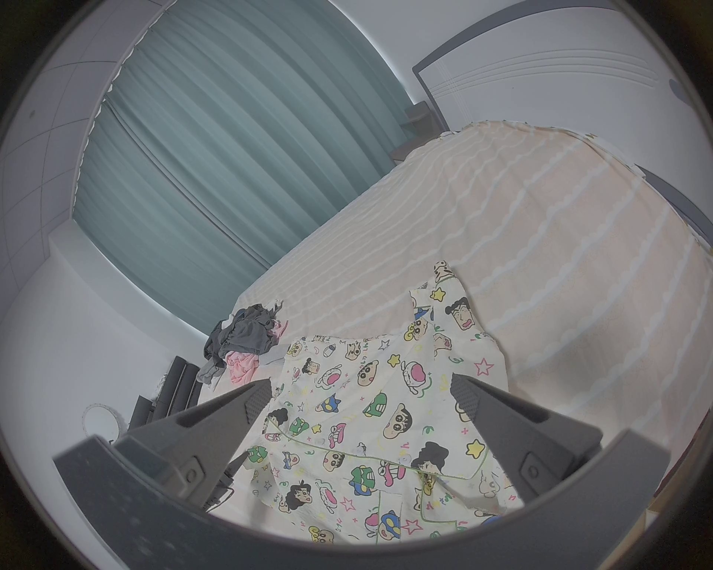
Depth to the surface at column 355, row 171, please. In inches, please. 50.4 in
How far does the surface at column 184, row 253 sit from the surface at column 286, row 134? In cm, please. 144.6 cm
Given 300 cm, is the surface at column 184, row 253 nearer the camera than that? Yes
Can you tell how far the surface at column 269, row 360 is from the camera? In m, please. 0.584 m
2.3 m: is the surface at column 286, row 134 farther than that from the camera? No
